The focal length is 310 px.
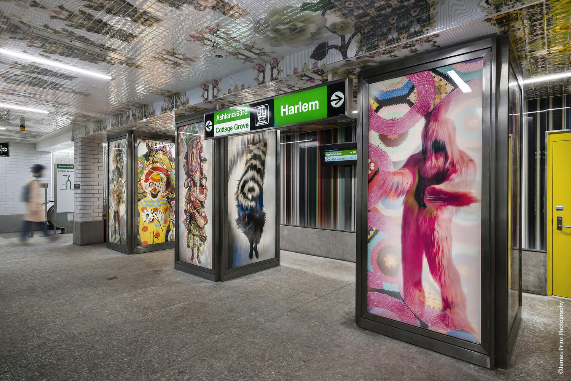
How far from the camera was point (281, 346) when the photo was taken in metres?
2.90

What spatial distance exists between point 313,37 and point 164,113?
340 cm

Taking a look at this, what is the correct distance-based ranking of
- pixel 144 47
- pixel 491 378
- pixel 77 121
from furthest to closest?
1. pixel 77 121
2. pixel 144 47
3. pixel 491 378

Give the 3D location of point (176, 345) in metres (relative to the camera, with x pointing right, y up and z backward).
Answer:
(-1.02, -1.45, -2.91)

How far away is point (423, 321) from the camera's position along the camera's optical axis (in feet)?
9.43

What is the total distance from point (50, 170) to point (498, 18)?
13917 mm

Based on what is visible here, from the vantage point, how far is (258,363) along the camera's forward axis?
2611 millimetres

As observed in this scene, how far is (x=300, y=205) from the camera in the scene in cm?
736

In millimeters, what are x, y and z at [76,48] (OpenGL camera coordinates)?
(-2461, 1673, -3646)

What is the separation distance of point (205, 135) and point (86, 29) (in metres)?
2.01

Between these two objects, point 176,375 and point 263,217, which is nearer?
point 176,375

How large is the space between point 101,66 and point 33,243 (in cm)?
676

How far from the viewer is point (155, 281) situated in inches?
193

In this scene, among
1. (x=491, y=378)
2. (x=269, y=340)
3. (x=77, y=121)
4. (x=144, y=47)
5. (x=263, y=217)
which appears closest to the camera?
(x=491, y=378)

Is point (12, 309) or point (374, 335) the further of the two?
point (12, 309)

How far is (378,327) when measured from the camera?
3.15 meters

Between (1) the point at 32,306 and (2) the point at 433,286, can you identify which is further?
(1) the point at 32,306

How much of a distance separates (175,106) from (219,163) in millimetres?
1329

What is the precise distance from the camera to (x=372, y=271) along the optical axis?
10.5ft

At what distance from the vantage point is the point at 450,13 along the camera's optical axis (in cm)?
247

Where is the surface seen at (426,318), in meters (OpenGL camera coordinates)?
(1.30, -1.18, -2.86)

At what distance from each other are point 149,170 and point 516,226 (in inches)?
276

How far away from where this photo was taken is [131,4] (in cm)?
277
